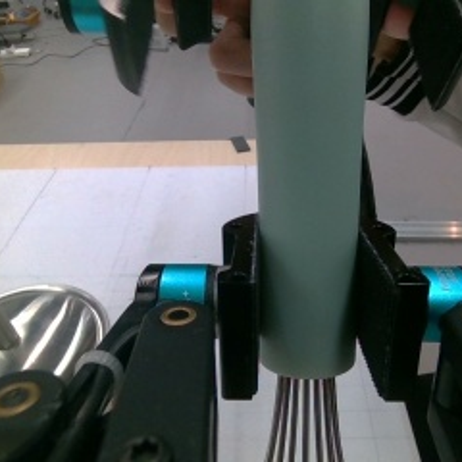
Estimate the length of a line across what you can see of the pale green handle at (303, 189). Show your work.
Physical size ≈ 2.2 cm
Endpoints: (260, 189), (359, 189)
Size in pixels = 359 − 260 = 99 px
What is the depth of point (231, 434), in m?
0.289
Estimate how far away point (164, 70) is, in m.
2.578
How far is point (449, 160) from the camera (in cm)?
168.5
